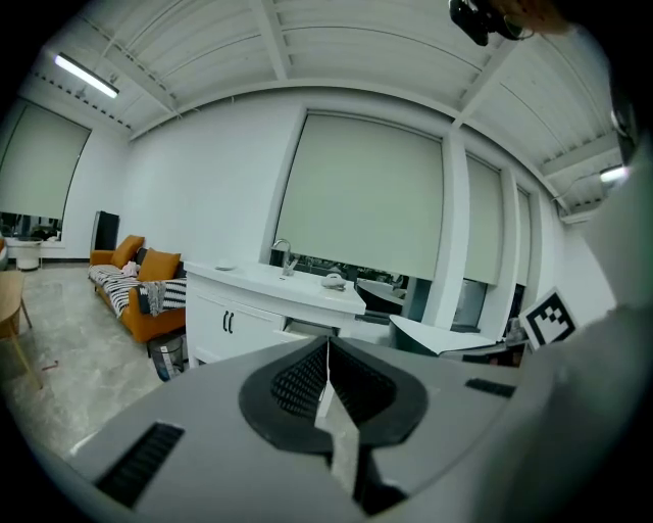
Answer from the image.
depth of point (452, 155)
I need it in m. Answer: approx. 1.15 metres
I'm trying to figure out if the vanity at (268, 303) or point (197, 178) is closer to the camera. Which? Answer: the vanity at (268, 303)
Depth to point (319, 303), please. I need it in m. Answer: approx. 0.68 metres
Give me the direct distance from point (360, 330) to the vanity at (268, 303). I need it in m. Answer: approx. 0.86 metres
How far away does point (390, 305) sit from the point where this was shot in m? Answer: approx. 1.90 metres
